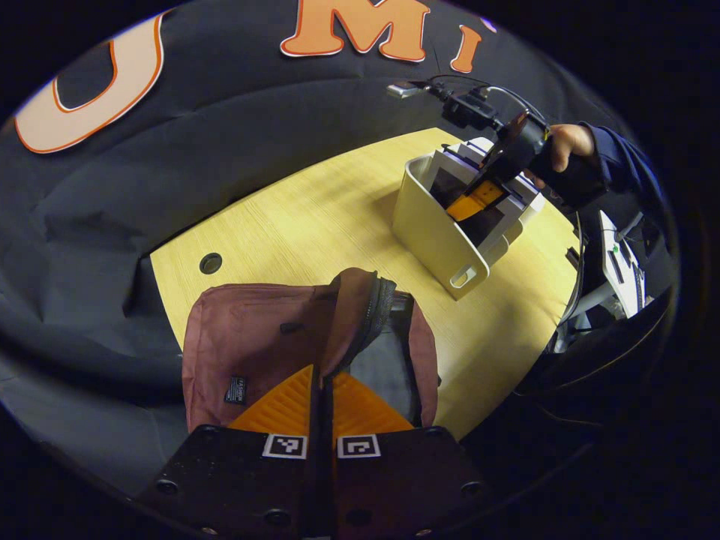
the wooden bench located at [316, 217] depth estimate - 545 millimetres
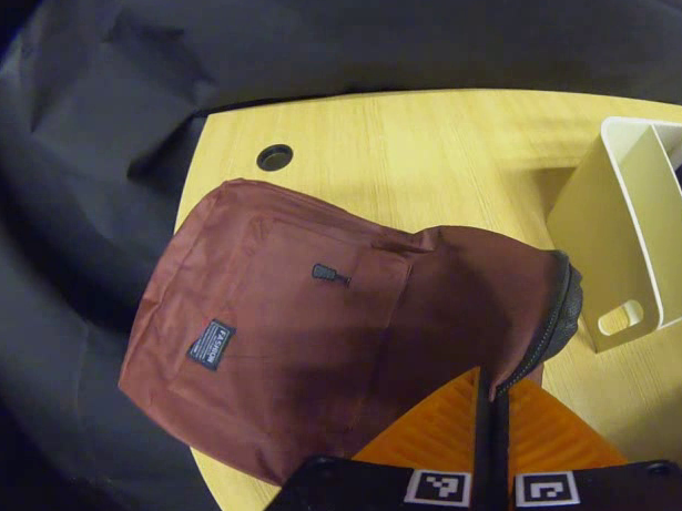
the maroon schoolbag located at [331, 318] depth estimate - 344 millimetres
